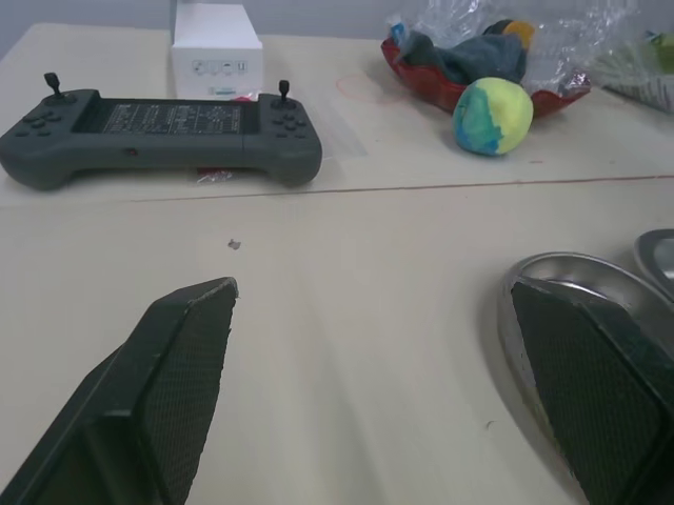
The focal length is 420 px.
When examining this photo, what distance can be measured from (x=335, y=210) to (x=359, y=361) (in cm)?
12.7

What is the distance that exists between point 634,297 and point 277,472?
233mm

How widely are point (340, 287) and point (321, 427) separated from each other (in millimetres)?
85

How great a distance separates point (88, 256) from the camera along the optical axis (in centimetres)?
24.0

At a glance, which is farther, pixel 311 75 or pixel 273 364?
pixel 311 75

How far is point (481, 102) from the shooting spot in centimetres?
35.9

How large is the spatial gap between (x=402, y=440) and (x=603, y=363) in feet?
0.42

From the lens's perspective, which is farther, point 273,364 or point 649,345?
point 273,364

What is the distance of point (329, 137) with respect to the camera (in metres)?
0.38

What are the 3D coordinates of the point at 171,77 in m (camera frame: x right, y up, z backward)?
(-0.179, 0.190, -0.442)

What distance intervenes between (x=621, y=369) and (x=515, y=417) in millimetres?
145

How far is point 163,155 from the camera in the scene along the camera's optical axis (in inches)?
11.32

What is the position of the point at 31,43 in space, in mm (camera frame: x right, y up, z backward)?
(-365, 251, -487)

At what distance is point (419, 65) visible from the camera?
0.43 meters

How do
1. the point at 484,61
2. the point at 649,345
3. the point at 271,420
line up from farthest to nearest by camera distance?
the point at 484,61 > the point at 271,420 > the point at 649,345

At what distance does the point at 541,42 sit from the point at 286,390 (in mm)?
450

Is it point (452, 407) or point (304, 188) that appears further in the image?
point (304, 188)

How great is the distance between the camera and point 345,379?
0.20 m

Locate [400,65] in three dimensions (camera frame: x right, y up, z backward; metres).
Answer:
(0.067, 0.201, -0.441)

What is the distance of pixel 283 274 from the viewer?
246mm

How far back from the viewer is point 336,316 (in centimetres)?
22.6

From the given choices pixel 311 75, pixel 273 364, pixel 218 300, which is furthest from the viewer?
pixel 311 75

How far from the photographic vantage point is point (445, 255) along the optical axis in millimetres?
275
